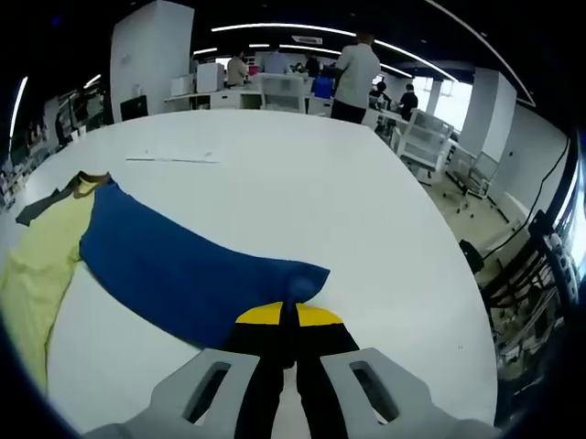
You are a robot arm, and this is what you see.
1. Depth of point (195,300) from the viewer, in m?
It's about 0.139 meters away.
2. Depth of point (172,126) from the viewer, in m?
It's about 0.553 meters away.
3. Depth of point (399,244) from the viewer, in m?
It's about 0.218 meters away.
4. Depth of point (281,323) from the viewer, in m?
It's about 0.089 meters away.
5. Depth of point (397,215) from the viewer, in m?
It's about 0.265 meters away.
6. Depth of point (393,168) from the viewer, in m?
It's about 0.410 meters away.
